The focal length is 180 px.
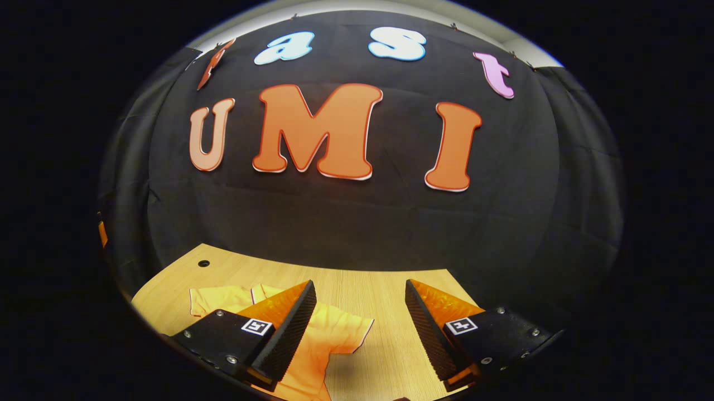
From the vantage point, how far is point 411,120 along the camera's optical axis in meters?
0.432

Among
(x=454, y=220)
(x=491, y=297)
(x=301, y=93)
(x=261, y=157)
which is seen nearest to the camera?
(x=301, y=93)

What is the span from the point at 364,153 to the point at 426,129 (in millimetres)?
197

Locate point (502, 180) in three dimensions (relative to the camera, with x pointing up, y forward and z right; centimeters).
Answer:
(10.0, 48.9, 51.7)

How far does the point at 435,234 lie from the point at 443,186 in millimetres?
190

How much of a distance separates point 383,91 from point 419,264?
0.676 meters

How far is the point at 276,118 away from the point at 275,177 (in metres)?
0.201

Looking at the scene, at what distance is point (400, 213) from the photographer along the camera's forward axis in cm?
53.2

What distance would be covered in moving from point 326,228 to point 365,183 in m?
0.201

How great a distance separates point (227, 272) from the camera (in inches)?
18.20

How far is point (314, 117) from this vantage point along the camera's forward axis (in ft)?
1.390

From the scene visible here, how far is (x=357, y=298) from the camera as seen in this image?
18.69 inches

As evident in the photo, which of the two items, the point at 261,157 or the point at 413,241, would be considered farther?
the point at 413,241

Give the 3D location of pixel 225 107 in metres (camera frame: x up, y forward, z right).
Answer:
(0.375, 0.391, -0.451)

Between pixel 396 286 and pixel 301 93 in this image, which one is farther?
pixel 396 286

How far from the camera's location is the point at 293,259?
23.81 inches

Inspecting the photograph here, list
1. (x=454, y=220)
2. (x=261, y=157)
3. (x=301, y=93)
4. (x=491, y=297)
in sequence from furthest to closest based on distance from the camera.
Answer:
(x=491, y=297) → (x=454, y=220) → (x=261, y=157) → (x=301, y=93)

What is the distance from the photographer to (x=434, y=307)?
3.49 inches

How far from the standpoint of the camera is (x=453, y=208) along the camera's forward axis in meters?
0.527

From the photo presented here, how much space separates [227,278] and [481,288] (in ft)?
3.662

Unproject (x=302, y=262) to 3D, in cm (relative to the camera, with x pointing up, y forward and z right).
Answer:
(-24.0, 61.0, -20.8)

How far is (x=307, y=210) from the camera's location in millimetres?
526

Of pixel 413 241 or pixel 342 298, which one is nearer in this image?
pixel 342 298
